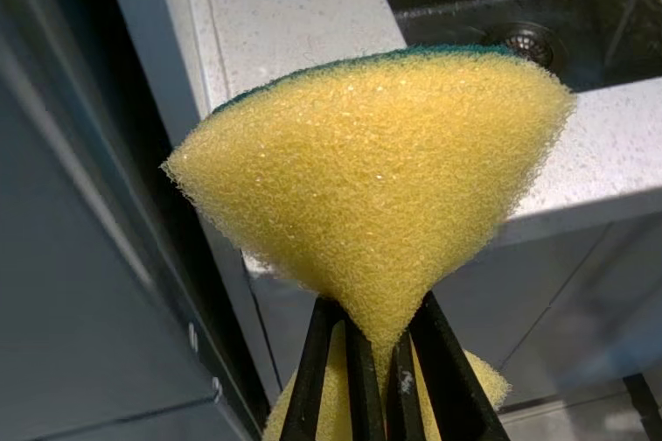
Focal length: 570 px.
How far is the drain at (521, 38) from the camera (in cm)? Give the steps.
Physical size ≈ 10.9 cm
Edge pixels: (492, 27), (564, 56)
Apparent size = √((564 − 492)² + (56 − 27)²) = 78 px
Distance from the camera = focal length × physical size / apparent size = 570 × 10.9 / 78 = 79.7 cm
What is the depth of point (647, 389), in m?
1.073
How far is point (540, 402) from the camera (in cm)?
111.9
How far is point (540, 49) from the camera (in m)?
0.791
